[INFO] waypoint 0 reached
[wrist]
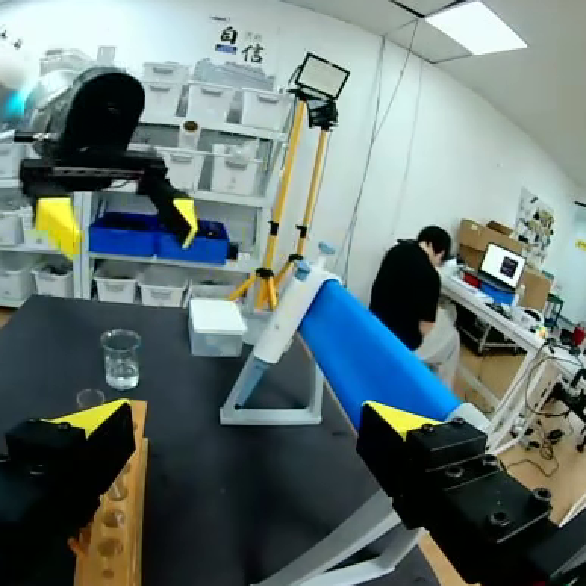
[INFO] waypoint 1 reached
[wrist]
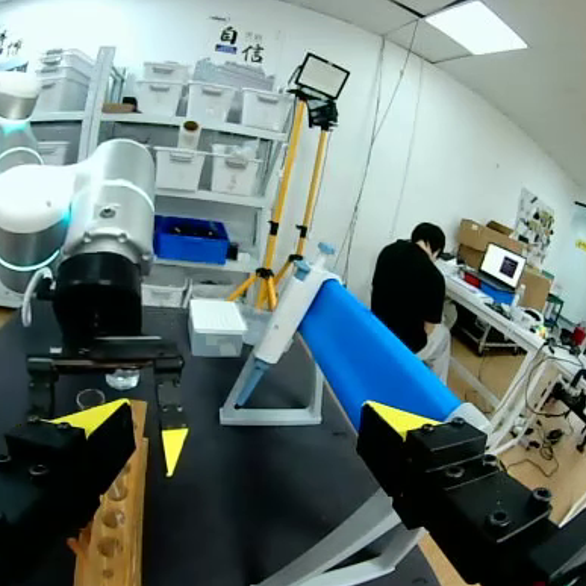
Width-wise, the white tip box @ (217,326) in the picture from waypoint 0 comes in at 11.3 cm.
